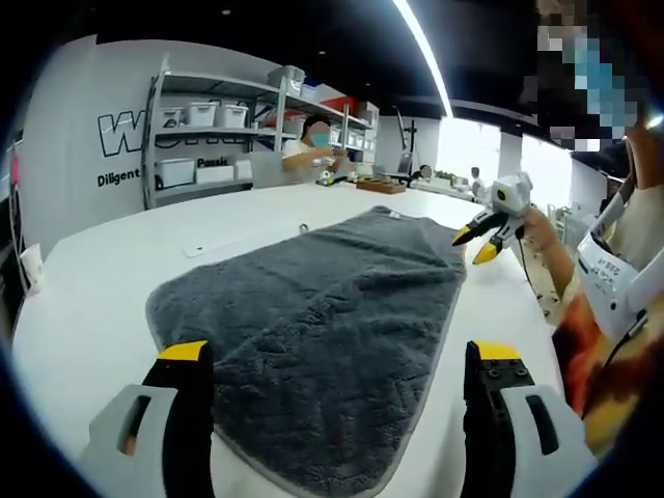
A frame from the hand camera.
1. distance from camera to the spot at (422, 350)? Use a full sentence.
From where the picture was taken, the spot at (422, 350) is about 182 mm away.
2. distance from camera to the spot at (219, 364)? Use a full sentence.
From where the picture was taken, the spot at (219, 364) is about 146 mm away.
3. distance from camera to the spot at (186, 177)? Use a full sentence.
From where the picture was taken, the spot at (186, 177) is about 1785 mm away.
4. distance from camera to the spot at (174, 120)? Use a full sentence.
From where the picture was taken, the spot at (174, 120) is about 1309 mm away.
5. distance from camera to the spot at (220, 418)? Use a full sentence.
From where the picture was taken, the spot at (220, 418) is about 103 mm away.
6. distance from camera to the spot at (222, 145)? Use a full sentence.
From where the picture was taken, the spot at (222, 145) is about 2360 mm away.
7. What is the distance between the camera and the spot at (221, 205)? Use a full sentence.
The camera's distance to the spot at (221, 205) comes out to 715 mm.
